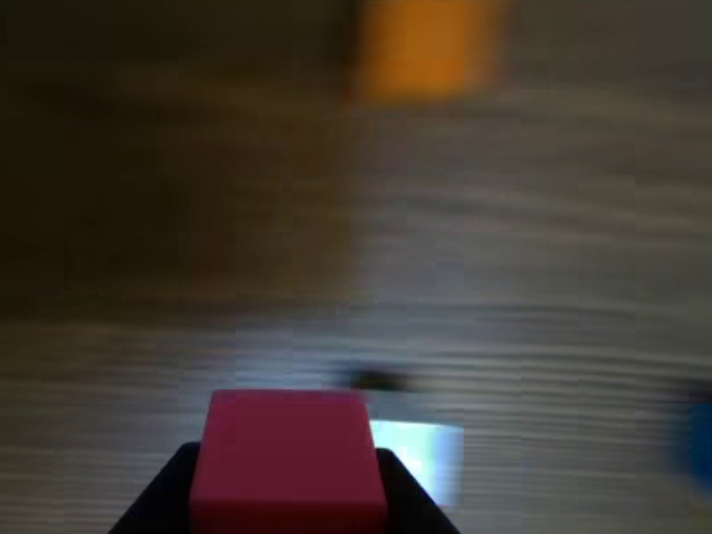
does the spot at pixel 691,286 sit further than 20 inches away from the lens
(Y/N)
N

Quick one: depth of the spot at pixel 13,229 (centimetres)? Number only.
16.9

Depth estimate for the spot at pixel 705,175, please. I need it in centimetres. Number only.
20.7

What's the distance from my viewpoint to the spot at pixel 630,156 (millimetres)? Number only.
201

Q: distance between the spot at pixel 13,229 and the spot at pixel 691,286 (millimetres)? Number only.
224

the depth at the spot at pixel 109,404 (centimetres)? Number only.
18.1

